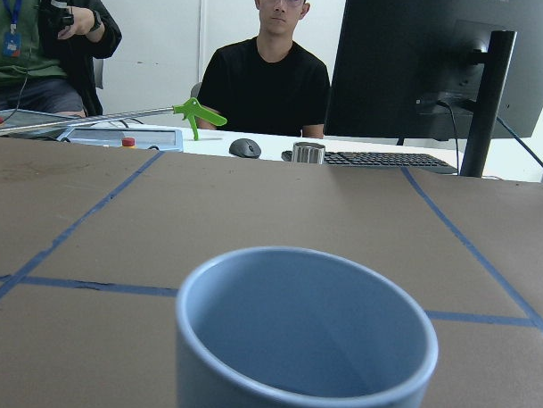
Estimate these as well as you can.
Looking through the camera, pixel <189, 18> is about 236.6 centimeters away.
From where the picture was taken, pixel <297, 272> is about 15.9 centimeters away.
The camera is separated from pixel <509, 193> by 62.5 centimeters.
